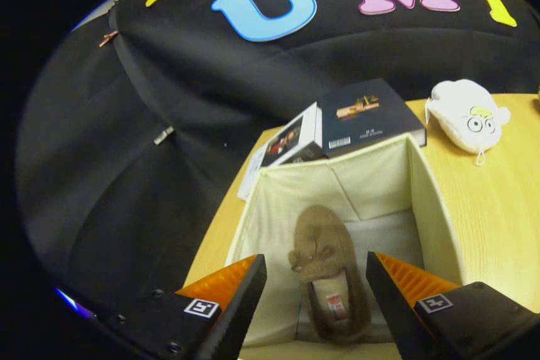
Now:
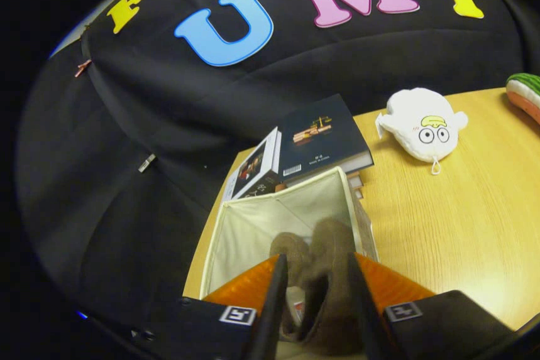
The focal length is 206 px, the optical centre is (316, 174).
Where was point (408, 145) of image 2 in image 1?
[455, 132]
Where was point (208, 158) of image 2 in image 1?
[229, 135]
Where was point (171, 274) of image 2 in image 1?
[175, 253]
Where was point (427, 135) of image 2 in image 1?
[476, 124]
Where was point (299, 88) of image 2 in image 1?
[337, 71]
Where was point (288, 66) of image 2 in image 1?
[329, 47]
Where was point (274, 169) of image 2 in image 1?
[317, 141]
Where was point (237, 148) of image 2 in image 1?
[263, 127]
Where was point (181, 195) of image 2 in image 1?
[197, 173]
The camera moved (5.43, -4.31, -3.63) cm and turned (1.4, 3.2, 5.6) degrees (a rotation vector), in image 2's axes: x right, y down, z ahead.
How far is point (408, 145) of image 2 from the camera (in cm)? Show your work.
Same point in image 1: (455, 132)
Lens distortion: too large to triangulate
Depth by eye ≈ 37.6 cm
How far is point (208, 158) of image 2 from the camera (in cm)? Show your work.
Same point in image 1: (229, 135)
Lens distortion: too large to triangulate
Depth by eye ≈ 79.1 cm
